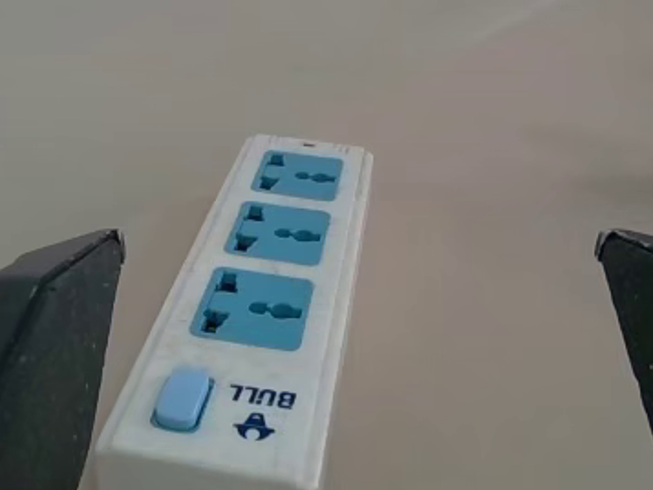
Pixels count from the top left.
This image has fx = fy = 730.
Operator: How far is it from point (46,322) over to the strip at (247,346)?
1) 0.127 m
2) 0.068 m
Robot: 1
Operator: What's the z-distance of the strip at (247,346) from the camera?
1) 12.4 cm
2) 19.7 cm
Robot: 2
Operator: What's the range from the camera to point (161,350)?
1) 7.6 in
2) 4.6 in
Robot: 1
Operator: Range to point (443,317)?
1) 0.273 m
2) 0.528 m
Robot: 1
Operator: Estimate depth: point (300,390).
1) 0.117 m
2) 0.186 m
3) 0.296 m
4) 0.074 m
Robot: 2
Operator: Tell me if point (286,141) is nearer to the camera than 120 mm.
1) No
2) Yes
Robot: 1
